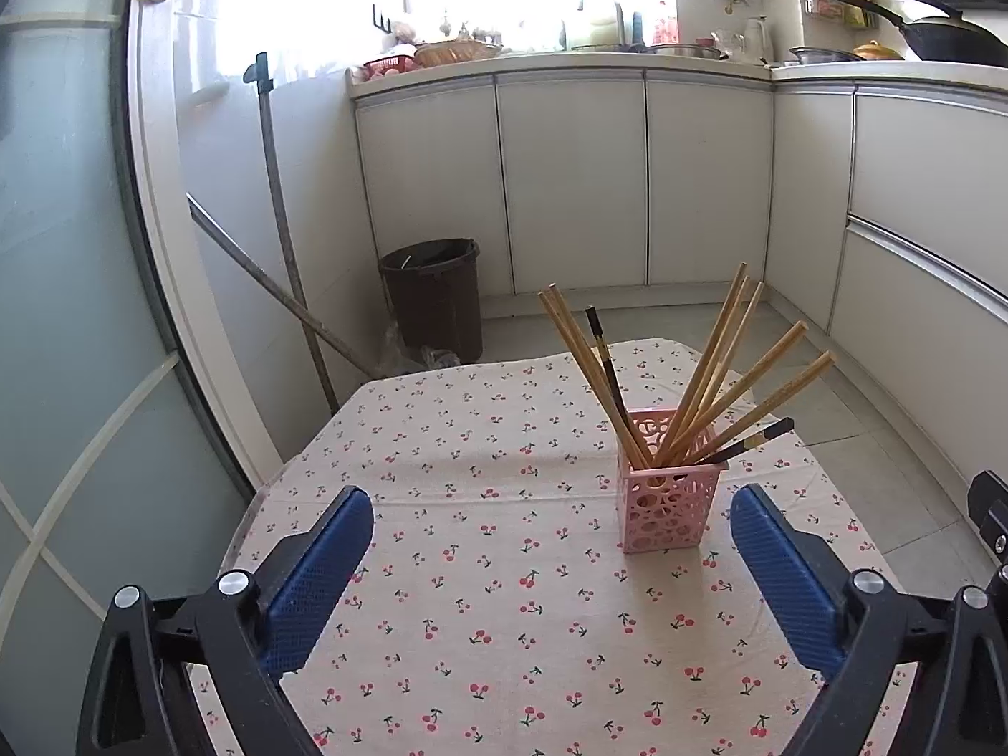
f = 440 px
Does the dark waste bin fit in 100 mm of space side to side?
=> No
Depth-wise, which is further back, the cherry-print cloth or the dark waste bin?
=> dark waste bin
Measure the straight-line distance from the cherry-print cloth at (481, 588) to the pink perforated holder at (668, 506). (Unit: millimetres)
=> 162
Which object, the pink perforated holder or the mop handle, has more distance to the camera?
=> mop handle
